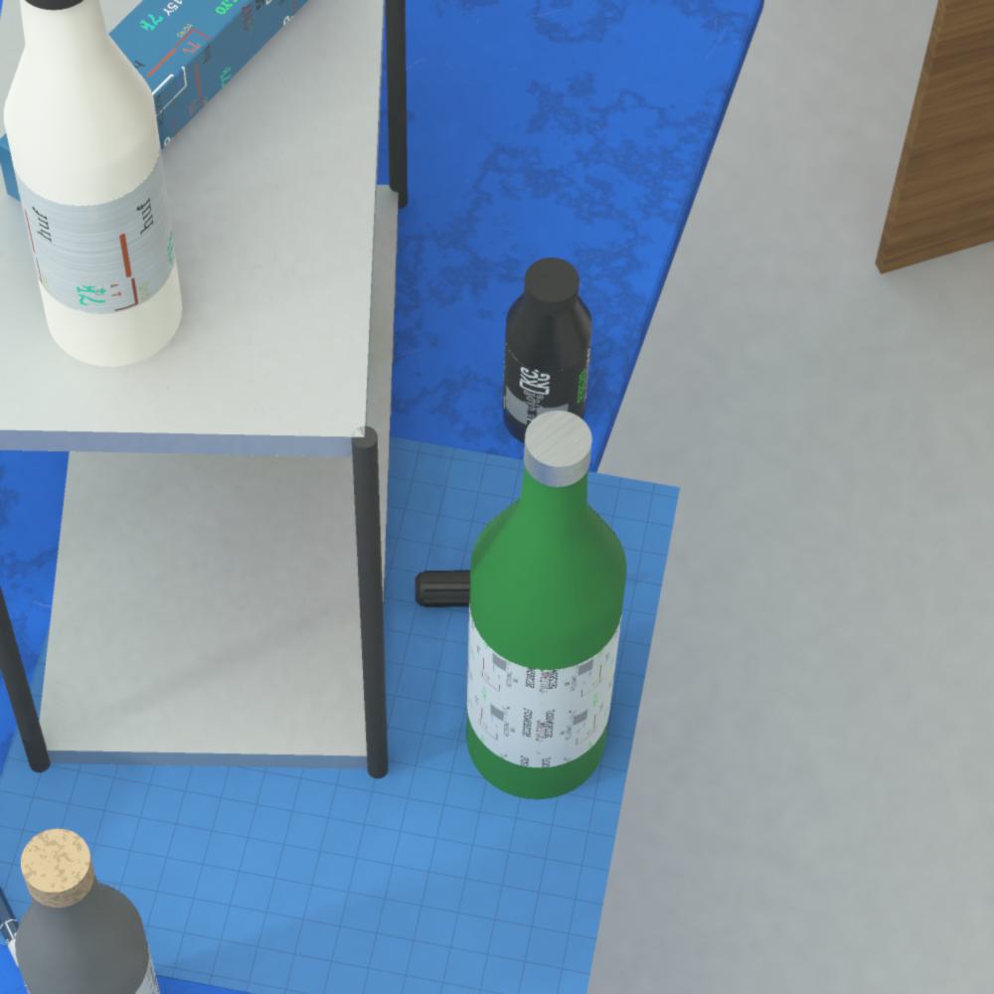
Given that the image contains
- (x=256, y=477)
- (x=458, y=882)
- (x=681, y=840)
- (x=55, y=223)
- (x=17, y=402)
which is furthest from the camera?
(x=681, y=840)

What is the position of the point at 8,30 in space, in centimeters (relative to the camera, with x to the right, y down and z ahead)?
(-23.3, -22.3, 125.6)

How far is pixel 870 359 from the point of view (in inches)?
99.78

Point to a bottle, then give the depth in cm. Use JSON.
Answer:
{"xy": [546, 347], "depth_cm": 145.3}

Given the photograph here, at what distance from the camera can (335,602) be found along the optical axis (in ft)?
4.79

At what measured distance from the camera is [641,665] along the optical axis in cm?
146.1

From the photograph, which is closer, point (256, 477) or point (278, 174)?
point (278, 174)

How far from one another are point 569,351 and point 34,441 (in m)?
0.40

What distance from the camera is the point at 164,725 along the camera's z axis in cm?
141.8

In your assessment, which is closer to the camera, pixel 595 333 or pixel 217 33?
pixel 217 33

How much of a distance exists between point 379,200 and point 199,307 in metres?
0.45

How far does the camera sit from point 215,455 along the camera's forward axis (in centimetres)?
150.8

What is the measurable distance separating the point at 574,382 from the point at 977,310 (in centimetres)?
116.7

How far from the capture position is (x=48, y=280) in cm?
111.7

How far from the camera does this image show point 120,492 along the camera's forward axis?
149.3cm

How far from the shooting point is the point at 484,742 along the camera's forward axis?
1.39 m

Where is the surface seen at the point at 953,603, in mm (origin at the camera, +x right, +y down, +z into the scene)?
(415, 97, 2396)

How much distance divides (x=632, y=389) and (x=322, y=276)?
1.34 meters
